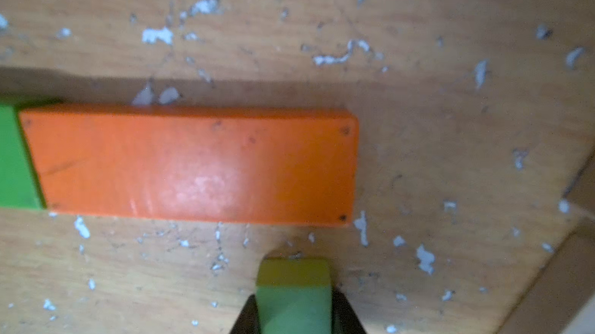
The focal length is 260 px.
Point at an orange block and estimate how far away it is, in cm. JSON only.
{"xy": [244, 165], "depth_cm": 6.8}
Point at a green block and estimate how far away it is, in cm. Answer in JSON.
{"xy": [294, 282], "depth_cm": 8.3}
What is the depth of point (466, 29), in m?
0.066
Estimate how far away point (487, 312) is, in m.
0.093
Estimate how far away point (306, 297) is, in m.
0.082
